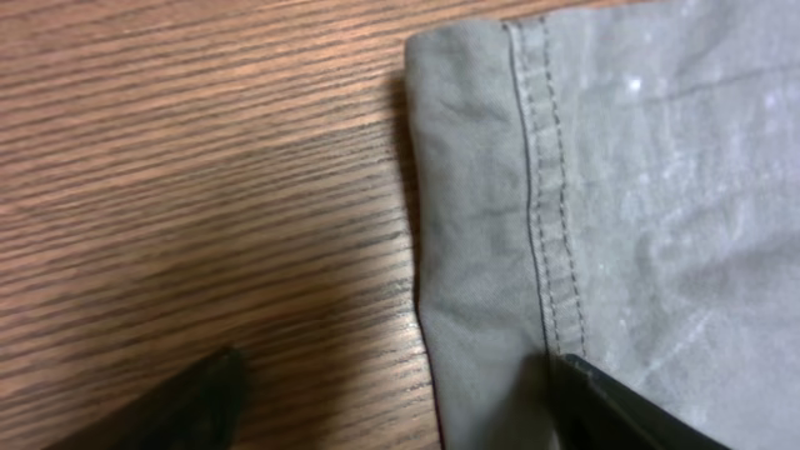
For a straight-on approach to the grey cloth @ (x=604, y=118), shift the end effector 52 mm right and 52 mm up.
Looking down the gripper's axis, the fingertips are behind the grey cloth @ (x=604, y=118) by 32 mm.
